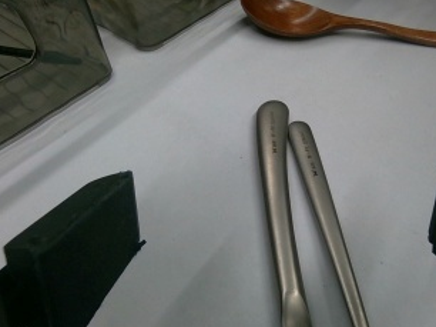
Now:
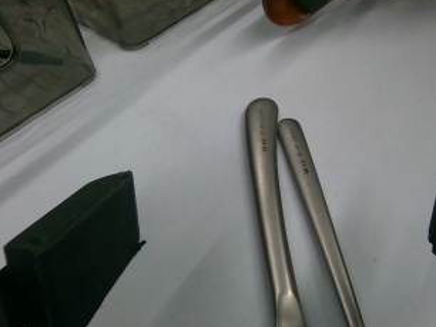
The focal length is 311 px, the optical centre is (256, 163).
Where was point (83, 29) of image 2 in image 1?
[101, 30]
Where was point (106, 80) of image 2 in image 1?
[121, 80]
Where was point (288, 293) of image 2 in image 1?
[295, 292]
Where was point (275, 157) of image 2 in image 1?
[285, 159]
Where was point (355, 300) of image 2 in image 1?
[361, 301]
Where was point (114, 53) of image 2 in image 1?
[130, 54]
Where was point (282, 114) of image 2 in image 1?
[293, 117]
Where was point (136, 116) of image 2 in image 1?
[150, 115]
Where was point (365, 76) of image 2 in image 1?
[376, 81]
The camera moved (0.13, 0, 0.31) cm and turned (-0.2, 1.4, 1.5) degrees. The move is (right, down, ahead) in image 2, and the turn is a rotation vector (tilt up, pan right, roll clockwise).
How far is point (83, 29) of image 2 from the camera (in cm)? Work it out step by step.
Same point in image 1: (101, 30)
Lens distortion: small
With the camera's turn undone = (101, 30) rotated by (0.2, -1.4, -1.5) degrees = (88, 31)
Disparity in x = 88 − 83 = 5 px, too small to triangulate
Depth ≈ 20.9 cm
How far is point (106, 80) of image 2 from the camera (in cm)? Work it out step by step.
Same point in image 1: (121, 80)
Lens distortion: small
With the camera's turn undone = (121, 80) rotated by (0.2, -1.4, -1.5) degrees = (110, 82)
Disparity in x = 110 − 106 = 4 px, too small to triangulate
Depth ≈ 18.3 cm
